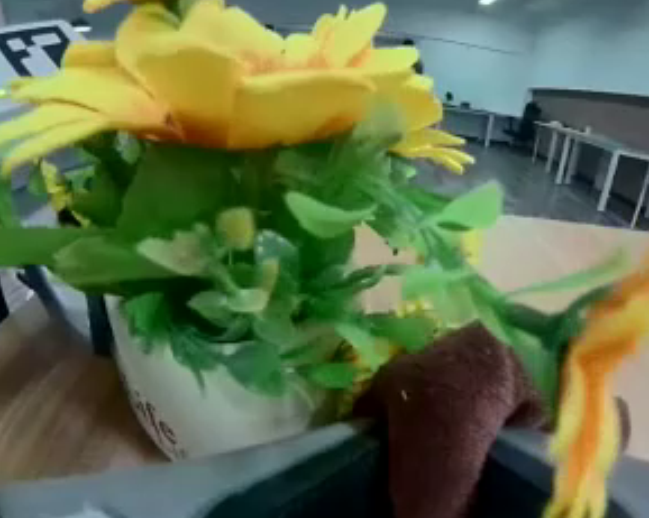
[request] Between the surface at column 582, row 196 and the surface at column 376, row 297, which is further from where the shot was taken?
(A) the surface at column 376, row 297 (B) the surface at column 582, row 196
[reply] B
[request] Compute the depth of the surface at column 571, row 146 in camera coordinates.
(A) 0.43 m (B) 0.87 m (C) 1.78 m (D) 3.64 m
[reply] D
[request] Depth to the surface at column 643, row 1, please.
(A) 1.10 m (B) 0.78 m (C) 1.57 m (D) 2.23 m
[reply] D
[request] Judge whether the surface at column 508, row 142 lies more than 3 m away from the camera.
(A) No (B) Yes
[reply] B
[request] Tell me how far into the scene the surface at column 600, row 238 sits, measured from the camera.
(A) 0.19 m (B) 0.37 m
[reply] B
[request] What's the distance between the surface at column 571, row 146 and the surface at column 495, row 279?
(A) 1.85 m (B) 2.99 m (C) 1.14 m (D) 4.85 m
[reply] D
